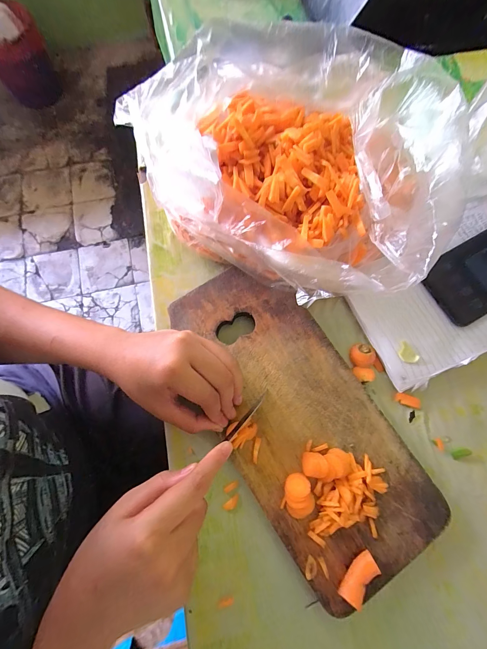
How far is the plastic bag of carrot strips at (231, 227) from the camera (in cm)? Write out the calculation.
Edge pixels: (114, 121), (468, 121)
True span: about 32.8 cm
Span in pixels = 468 - 114 = 354 px
Focal length: about 280 px
Depth = focal length * true span / span in pixels = 280 * 32.8 / 354 = 25.9 cm
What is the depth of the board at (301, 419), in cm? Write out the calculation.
Edge pixels: (214, 276), (396, 574)
True span: about 31.6 cm
Span in pixels = sqrt((396 - 214)^2 + (574 - 276)^2) = 349 px
Depth = focal length * true span / span in pixels = 280 * 31.6 / 349 = 25.4 cm
